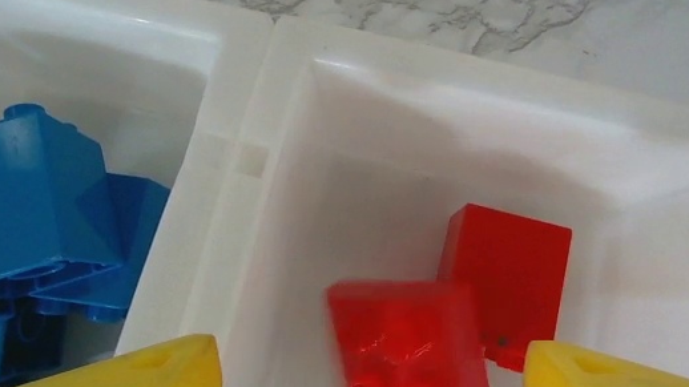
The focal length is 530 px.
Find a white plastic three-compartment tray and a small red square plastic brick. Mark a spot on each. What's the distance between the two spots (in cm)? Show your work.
White plastic three-compartment tray: at (257, 149), depth ~ 11.1 cm
Small red square plastic brick: at (508, 256), depth ~ 14.9 cm
Difference in the image plane ~ 7.0 cm
Depth difference = 14.9 - 11.1 = 3.8 cm
Distance = sqrt(difference in the image plane**2 + depth difference**2) = sqrt(7.0**2 + 3.8**2) = 8.0 cm
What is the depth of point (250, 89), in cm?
11.4
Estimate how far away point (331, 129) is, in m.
0.16
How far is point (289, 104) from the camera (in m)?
0.11
